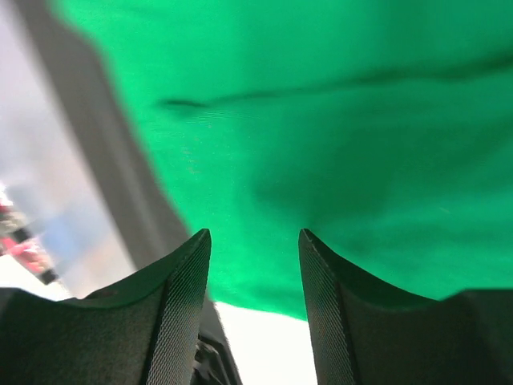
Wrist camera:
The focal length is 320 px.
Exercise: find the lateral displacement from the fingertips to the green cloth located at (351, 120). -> Right: 38 millimetres
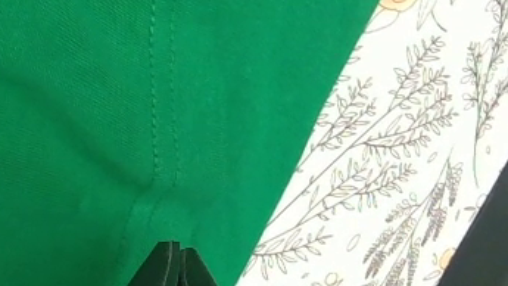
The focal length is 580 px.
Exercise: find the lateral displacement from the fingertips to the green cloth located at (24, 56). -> Left: 37 millimetres
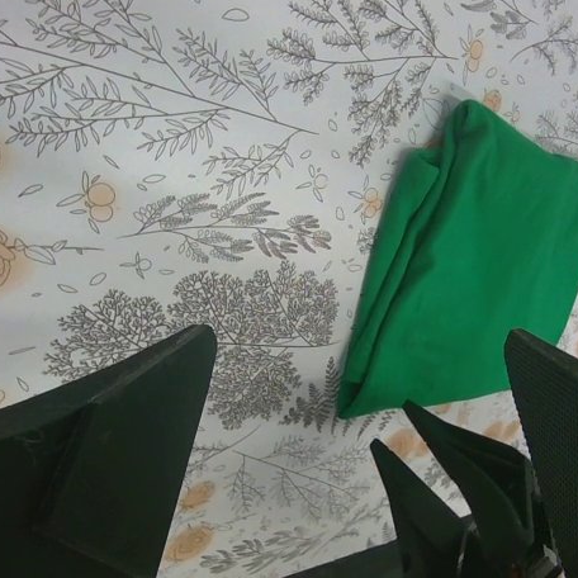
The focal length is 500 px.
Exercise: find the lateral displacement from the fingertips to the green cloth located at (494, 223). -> Right: 89 millimetres
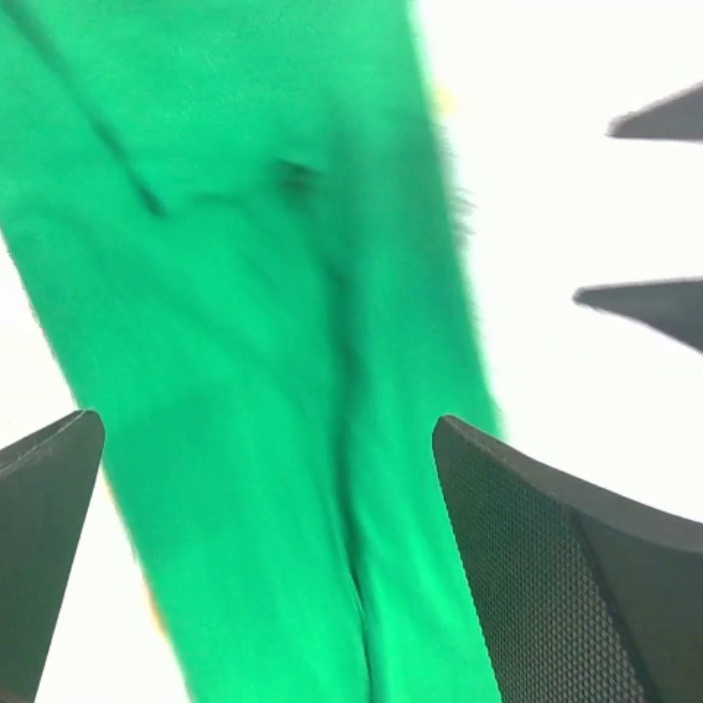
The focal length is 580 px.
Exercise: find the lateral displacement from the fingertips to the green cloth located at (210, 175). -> Left: 26 millimetres
